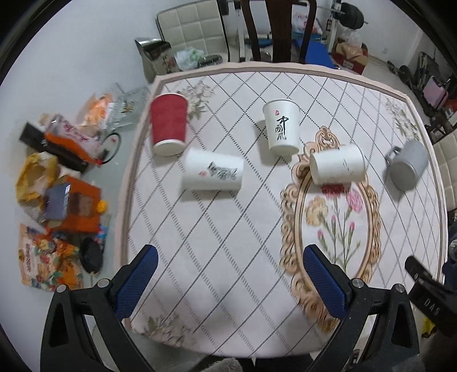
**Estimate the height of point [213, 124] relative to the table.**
0.0 centimetres

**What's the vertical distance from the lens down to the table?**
29.9 centimetres

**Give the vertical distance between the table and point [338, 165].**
5.7 centimetres

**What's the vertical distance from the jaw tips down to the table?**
16.5 centimetres

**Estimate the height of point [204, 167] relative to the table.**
6.4 centimetres

